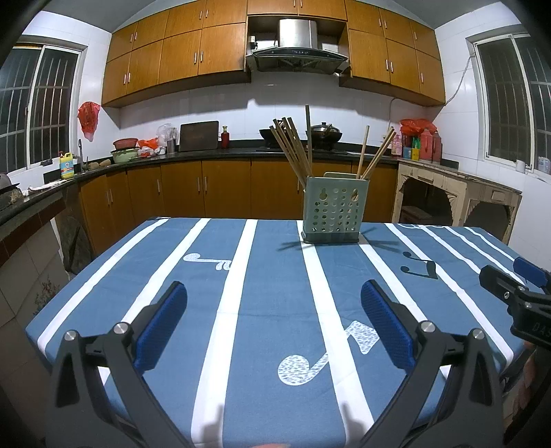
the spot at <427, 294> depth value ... 10.8 inches.
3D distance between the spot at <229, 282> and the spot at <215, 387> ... 7.0 inches.
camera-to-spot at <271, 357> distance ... 7.7 inches.
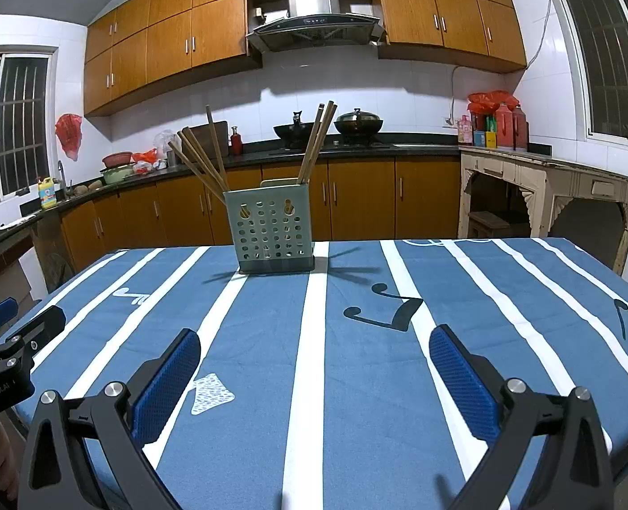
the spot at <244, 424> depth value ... 7.8 inches.
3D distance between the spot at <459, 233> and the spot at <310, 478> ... 64.8 inches.
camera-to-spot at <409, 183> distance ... 58.5 inches.
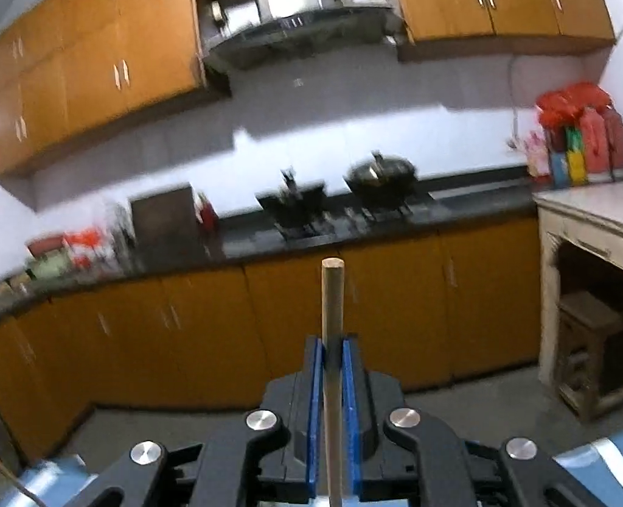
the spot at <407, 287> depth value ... 55.1 inches.
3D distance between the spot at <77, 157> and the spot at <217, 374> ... 65.5 inches.
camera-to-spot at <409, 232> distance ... 53.1 inches.
